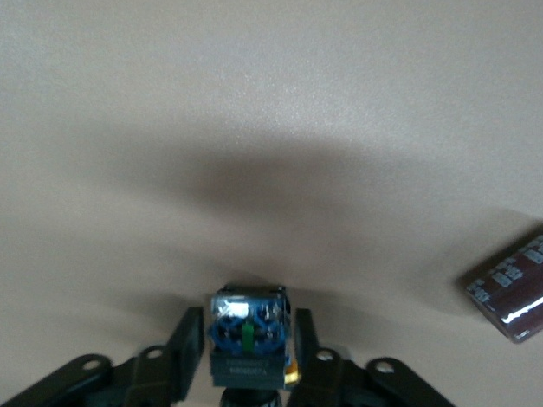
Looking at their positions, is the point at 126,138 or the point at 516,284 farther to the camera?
the point at 126,138

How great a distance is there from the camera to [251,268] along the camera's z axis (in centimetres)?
16.9

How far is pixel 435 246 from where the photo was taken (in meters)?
0.16

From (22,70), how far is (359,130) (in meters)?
0.16

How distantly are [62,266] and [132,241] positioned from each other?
0.139ft

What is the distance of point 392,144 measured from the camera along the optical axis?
0.506 ft

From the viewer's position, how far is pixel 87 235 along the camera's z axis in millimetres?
172

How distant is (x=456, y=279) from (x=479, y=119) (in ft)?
0.25

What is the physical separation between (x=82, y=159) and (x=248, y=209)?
0.09 metres

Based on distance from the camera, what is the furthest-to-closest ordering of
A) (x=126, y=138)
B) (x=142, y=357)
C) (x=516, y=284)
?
(x=126, y=138) > (x=516, y=284) > (x=142, y=357)

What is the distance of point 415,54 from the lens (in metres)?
0.15

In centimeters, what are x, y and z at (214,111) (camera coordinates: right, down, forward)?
(-2.7, -4.3, 15.7)

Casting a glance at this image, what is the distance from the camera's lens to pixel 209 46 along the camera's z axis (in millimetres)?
152

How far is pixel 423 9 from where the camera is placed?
0.14 m

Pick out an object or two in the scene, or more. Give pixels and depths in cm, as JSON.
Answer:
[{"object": "button", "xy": [248, 329], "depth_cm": 14.5}]

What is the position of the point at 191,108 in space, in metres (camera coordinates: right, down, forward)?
(-0.037, -0.045, 0.158)

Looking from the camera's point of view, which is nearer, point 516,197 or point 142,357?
point 142,357

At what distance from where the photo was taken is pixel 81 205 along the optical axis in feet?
0.56
